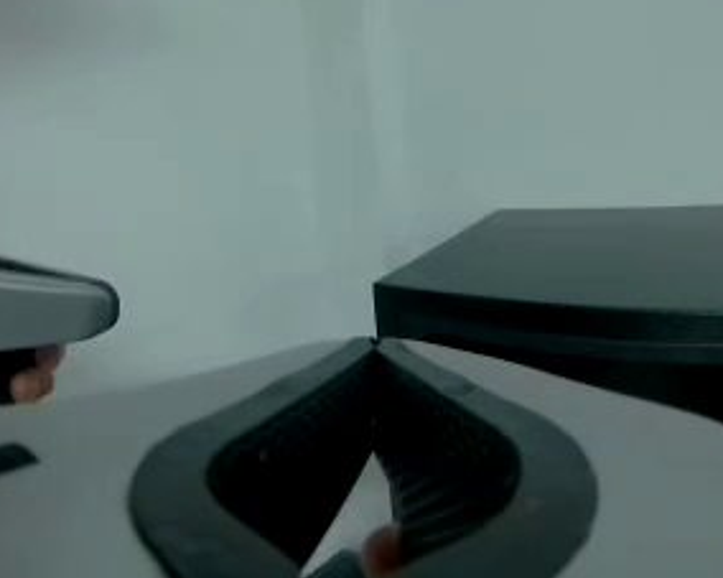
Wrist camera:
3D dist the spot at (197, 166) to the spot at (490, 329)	47 cm
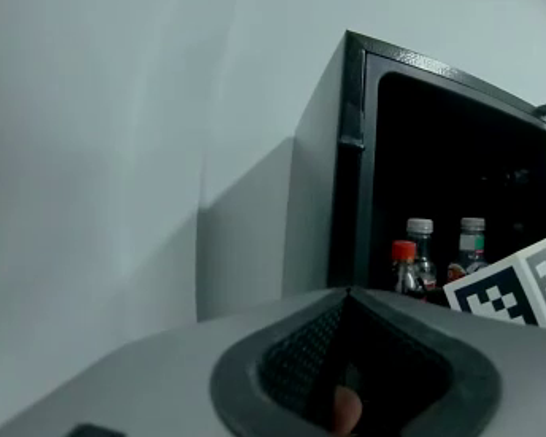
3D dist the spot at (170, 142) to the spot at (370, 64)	39 cm
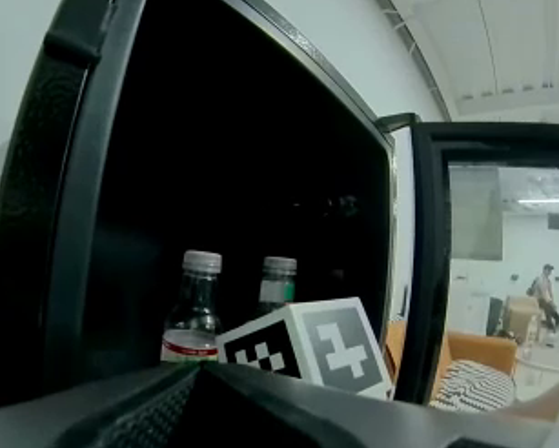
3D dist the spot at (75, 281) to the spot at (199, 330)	20 cm
